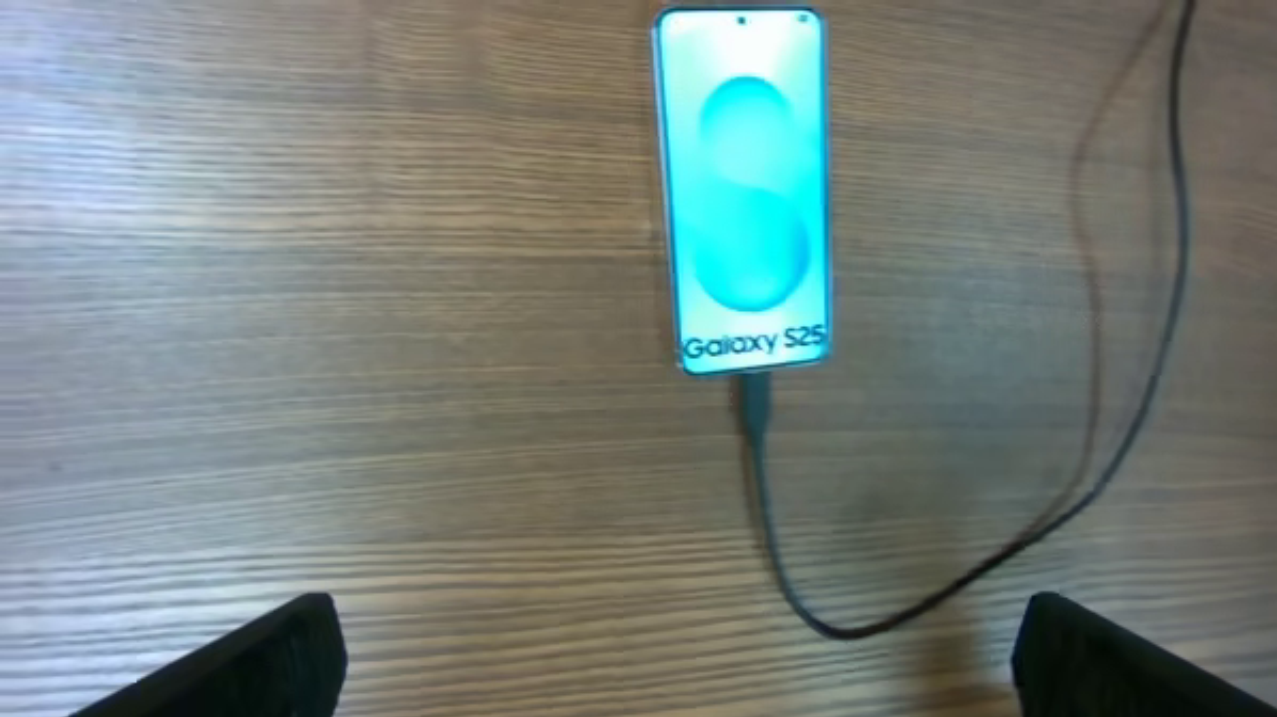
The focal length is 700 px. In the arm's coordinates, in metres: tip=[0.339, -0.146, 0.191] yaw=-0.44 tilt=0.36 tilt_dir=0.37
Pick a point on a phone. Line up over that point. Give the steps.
Phone: pixel (737, 54)
Spot straight below the gripper: (559, 372)
Offset right in the image ≈ 0.071 m
Offset up in the image ≈ 0.128 m
Image right, in the arm's axes = (cos(yaw), sin(yaw)) = (cos(-0.44), sin(-0.44)) = (0.905, -0.426)
Image up, in the arm's axes = (-sin(yaw), cos(yaw)) = (0.426, 0.905)
Move = offset right * image right + offset up * image up = 0.071 * (0.905, -0.426) + 0.128 * (0.426, 0.905) = (0.119, 0.086) m
Target = tip + move = (0.339, -0.146) + (0.119, 0.086) = (0.458, -0.060) m
Distance to move = sqrt(0.119^2 + 0.086^2) = 0.147 m
Already lined up (within 0.02 m)? 0.147 >= 0.02, so no
